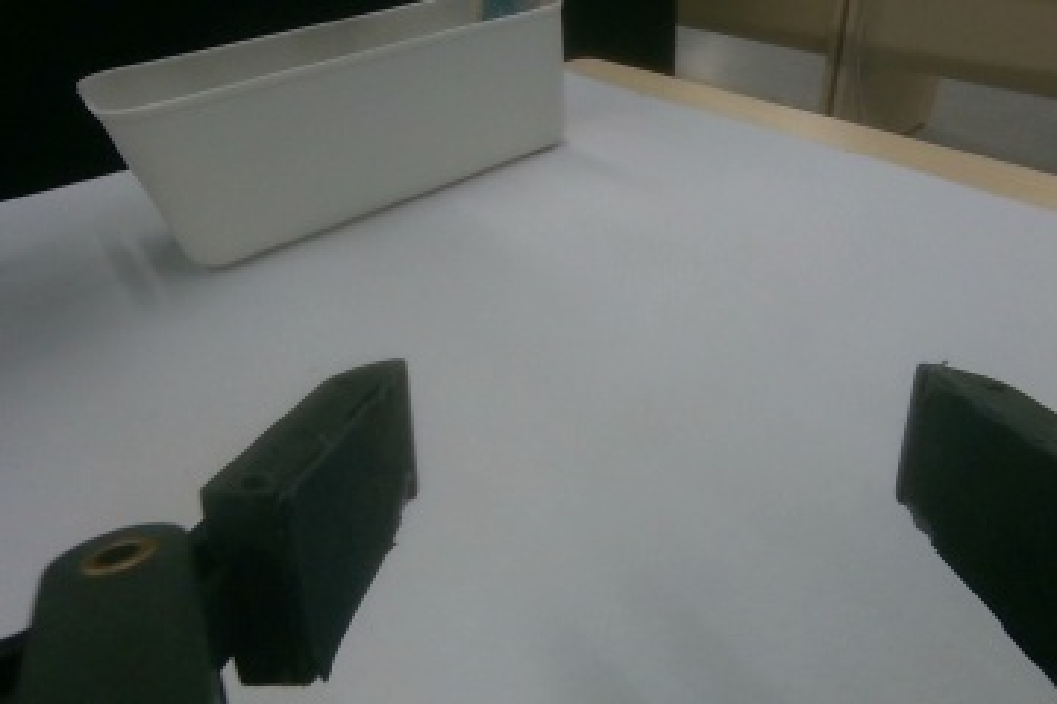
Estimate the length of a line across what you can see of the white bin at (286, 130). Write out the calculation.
Real span ≈ 25.7 cm
Edges: (137, 174), (562, 81)
Span in the image = √((562 − 137)² + (174 − 81)²) = 435 px
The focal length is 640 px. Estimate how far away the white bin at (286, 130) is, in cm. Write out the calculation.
Depth = focal length × real span / span in the image = 640 × 25.7 / 435 = 37.8 cm
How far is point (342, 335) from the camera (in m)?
0.310
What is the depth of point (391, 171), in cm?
39.6
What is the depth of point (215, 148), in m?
0.331
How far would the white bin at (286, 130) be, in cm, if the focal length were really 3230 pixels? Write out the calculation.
Depth = focal length × real span / span in the image = 3230 × 25.7 / 435 = 190.8 cm
